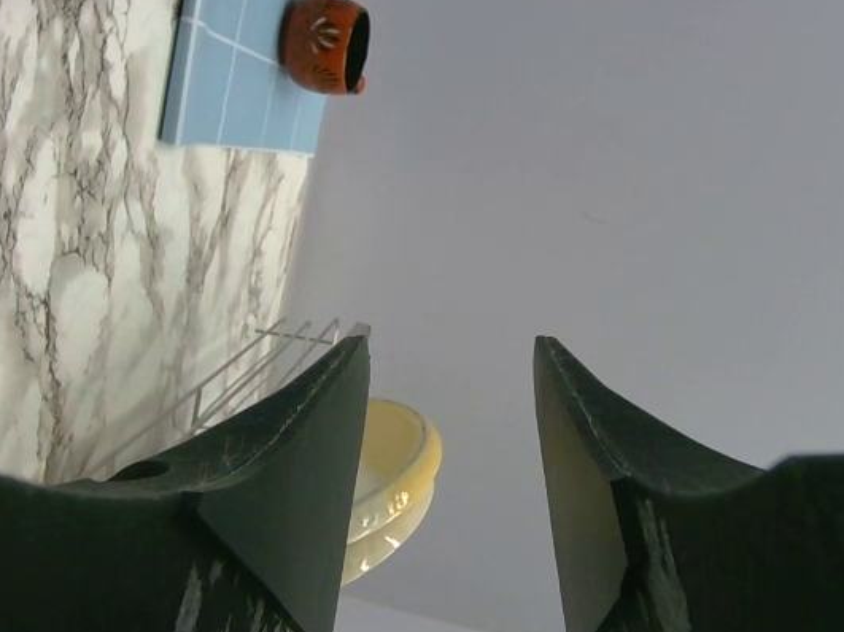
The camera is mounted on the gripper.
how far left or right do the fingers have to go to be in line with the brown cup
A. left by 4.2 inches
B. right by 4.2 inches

A.

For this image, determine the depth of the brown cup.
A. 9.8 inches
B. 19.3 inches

B.

